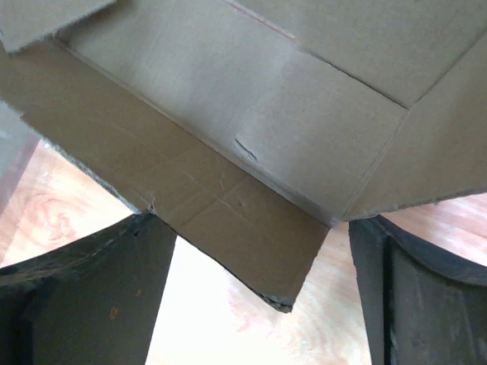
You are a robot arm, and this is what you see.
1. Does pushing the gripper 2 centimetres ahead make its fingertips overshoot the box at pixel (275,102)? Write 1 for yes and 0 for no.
0
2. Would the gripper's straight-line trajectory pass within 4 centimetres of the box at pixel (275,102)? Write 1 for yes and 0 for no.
1
